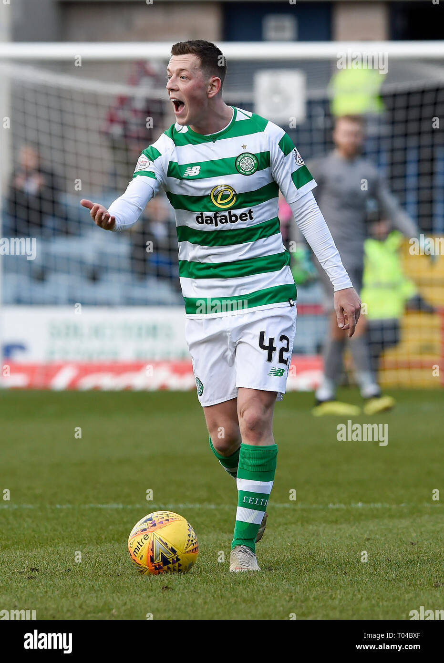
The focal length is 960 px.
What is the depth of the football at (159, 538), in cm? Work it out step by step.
Opposite edges: (127, 542), (198, 542)
Physical size ≈ 28.2 cm
Apparent size = 198 - 127 = 71 px
Depth = focal length * physical size / apparent size = 960 * 28.2 / 71 = 381.3 cm
